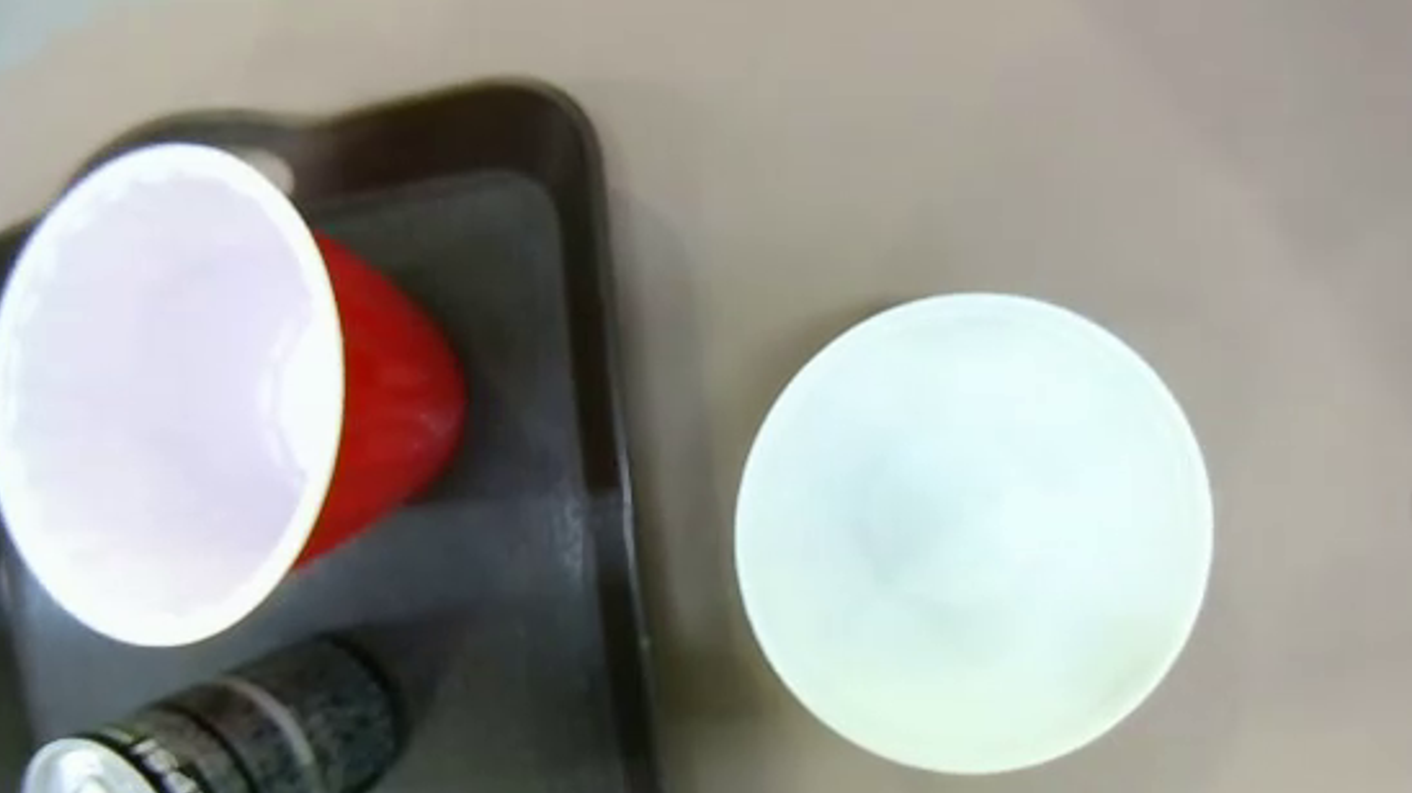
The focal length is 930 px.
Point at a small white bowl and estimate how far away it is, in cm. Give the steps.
Pixel: (975, 529)
Opposite edges: (973, 294), (973, 773)
Size in the image = 773 − 294 = 479 px
Physical size ≈ 11.8 cm
Depth = focal length × physical size ÷ size in the image = 930 × 11.8 ÷ 479 = 22.9 cm
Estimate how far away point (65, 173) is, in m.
0.225
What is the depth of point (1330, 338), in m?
0.255
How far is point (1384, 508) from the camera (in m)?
0.262
